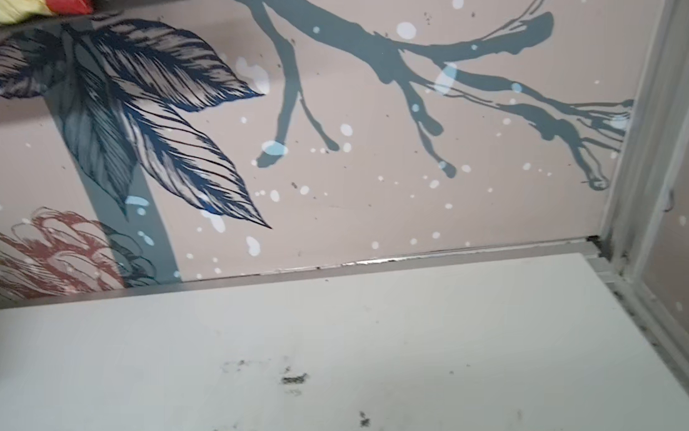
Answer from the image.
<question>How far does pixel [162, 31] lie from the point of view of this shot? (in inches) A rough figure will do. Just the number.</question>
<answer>17</answer>
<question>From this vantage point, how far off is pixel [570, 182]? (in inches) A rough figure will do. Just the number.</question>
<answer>21</answer>
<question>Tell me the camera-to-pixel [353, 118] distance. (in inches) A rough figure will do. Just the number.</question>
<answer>19</answer>
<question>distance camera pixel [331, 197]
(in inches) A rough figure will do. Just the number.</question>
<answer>21</answer>
